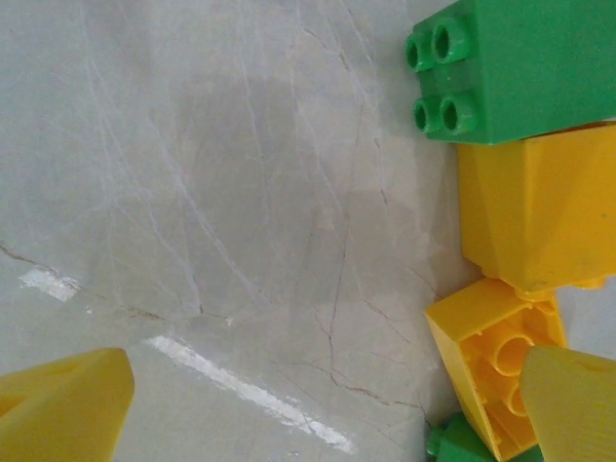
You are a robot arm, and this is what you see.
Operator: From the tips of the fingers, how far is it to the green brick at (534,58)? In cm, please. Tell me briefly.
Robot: The fingertips are 8.2 centimeters from the green brick at (534,58).
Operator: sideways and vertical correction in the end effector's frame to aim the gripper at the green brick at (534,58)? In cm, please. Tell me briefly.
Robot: It's 4.4 centimeters right and 6.5 centimeters up.
